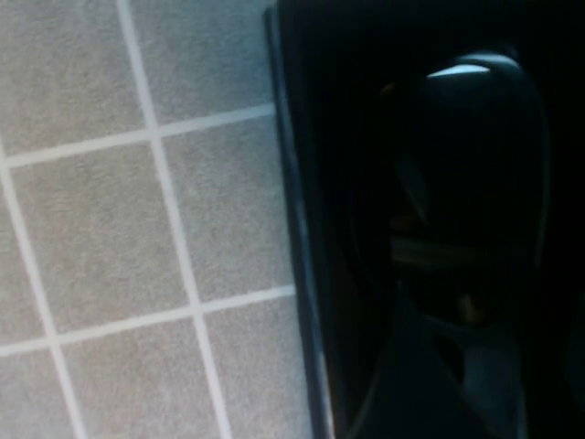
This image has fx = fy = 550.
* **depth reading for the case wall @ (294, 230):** 14.6 centimetres
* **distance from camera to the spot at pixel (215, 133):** 14.1 centimetres
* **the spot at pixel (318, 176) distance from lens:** 14.0 centimetres
